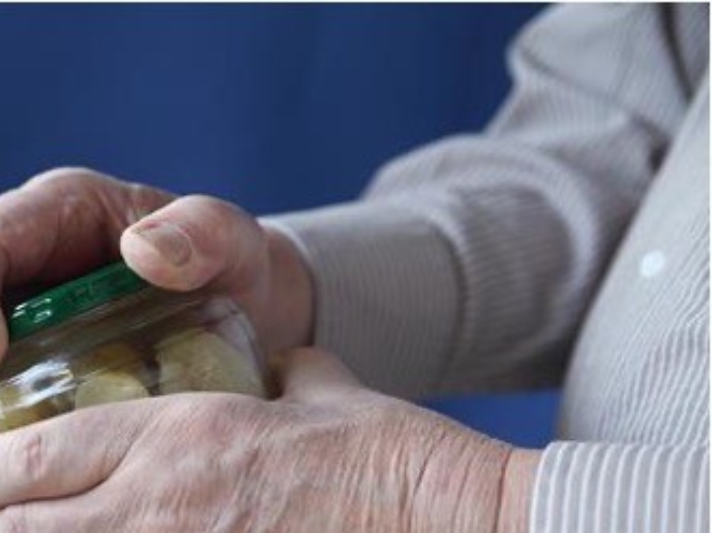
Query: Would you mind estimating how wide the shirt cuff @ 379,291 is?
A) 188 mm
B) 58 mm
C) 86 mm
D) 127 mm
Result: C
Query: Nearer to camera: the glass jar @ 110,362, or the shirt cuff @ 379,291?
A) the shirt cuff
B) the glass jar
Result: B
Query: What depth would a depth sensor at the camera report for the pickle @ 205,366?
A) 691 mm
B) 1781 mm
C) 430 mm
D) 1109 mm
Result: A
